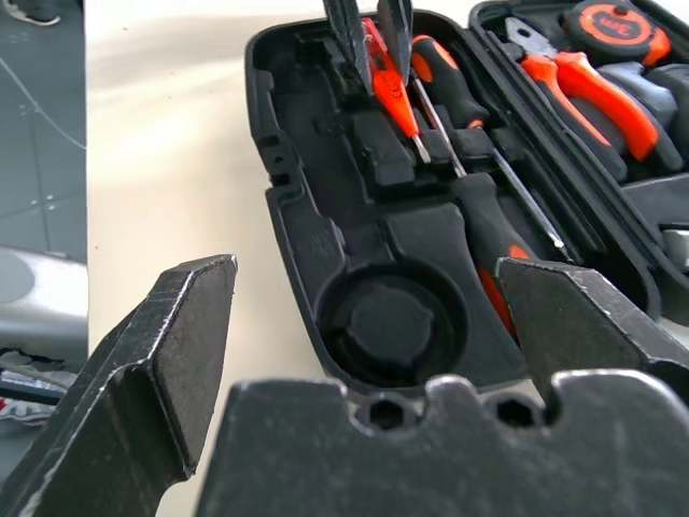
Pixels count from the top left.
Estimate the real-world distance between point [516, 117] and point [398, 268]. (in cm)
10.7cm
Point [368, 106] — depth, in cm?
23.7cm
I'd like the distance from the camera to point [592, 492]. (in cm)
3.9cm
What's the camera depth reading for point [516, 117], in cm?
22.0cm
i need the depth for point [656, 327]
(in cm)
6.3cm
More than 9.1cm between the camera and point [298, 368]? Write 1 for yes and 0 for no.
1
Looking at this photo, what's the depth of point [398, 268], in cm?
18.4cm
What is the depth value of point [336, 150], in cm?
23.0cm
